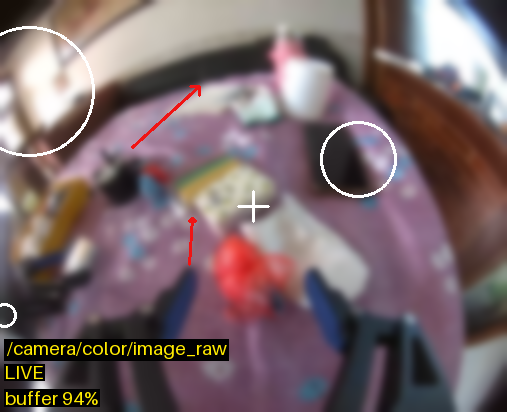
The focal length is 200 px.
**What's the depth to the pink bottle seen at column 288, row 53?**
About 32.2 cm

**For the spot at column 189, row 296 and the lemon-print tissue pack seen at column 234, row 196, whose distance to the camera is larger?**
The lemon-print tissue pack seen at column 234, row 196

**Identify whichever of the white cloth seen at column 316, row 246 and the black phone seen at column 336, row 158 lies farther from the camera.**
The black phone

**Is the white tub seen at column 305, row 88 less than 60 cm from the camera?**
Yes

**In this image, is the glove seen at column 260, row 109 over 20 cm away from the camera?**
Yes

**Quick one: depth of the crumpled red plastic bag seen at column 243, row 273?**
About 12.9 cm

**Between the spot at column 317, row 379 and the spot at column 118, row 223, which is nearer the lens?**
The spot at column 317, row 379

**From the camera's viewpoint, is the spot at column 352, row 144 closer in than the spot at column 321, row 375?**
No

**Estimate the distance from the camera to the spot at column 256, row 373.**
About 11.3 cm

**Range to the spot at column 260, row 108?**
About 29.9 cm

